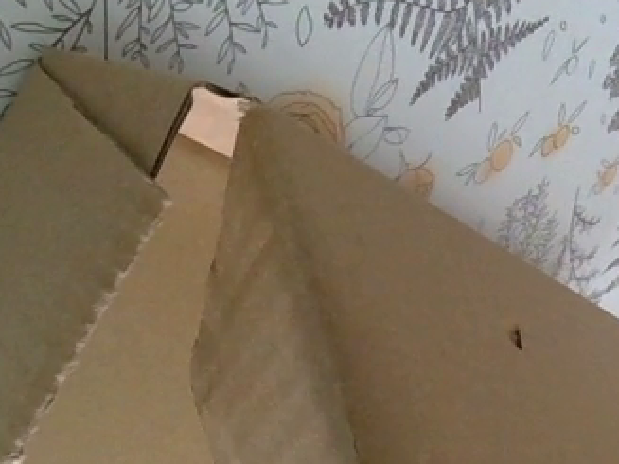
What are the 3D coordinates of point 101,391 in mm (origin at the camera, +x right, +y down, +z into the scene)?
(-55, 43, 203)

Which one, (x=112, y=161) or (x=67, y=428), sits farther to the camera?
(x=67, y=428)

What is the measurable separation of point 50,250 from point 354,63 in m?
0.100

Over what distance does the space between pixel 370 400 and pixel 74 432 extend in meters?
0.123

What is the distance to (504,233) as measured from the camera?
29.8 cm

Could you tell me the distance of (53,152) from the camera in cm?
13.7

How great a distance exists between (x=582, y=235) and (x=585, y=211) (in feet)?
0.053

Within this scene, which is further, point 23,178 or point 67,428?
point 67,428

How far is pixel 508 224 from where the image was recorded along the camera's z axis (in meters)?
0.296

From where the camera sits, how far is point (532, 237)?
0.316 m

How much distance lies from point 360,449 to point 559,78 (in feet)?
0.667

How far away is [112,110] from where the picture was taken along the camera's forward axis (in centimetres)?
13.6

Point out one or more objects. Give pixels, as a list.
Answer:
- standing cardboard panel (512,423)

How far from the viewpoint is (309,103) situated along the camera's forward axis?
0.649ft

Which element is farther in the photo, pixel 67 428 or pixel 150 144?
pixel 67 428

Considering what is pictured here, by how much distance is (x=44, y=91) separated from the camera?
144 millimetres

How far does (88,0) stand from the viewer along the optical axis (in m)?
0.151

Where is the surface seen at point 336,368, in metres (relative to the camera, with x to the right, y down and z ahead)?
(0.004, 0.021, 0.112)
